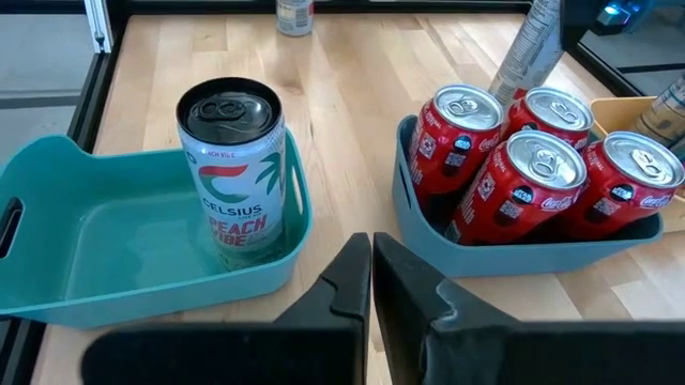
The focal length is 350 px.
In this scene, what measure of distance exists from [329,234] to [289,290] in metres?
0.065

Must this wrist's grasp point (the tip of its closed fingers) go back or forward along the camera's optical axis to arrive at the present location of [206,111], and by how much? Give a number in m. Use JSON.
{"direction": "forward", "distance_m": 0.076}

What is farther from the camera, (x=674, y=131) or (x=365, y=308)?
(x=674, y=131)

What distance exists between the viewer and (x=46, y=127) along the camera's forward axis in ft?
4.628

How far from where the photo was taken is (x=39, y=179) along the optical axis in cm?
25.4

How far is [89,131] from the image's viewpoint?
1.225 ft

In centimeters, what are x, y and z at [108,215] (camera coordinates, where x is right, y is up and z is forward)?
(-21.0, -2.2, 31.0)

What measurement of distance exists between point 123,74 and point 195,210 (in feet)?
0.839

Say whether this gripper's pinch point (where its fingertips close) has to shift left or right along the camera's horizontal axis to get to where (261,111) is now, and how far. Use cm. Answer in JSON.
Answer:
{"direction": "left", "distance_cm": 5.4}

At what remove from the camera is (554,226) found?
28.7 centimetres

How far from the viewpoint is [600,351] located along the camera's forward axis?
0.034 m

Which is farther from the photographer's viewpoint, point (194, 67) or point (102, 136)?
point (194, 67)

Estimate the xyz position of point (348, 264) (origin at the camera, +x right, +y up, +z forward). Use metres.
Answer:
(0.002, -0.017, 0.079)

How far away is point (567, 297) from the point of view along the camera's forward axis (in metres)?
0.313

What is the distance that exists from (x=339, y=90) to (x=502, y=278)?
1.003 ft

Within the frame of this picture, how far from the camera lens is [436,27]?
24.19 inches

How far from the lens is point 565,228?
0.933ft

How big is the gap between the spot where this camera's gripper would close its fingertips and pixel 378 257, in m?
0.022

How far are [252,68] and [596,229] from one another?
0.436 m

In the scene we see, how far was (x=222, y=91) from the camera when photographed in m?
0.194

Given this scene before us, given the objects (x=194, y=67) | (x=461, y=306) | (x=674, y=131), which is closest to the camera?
(x=461, y=306)

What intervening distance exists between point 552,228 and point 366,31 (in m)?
0.438

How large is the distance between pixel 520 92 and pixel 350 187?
26.1cm

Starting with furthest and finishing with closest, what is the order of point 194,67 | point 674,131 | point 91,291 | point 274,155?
point 194,67 > point 674,131 > point 91,291 > point 274,155

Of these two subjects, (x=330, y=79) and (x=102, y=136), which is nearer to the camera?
(x=102, y=136)

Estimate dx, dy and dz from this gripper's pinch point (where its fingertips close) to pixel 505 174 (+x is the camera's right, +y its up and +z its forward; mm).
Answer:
(103, 30, 128)

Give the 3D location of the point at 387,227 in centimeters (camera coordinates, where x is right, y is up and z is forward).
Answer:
(4.6, -3.5, 34.1)
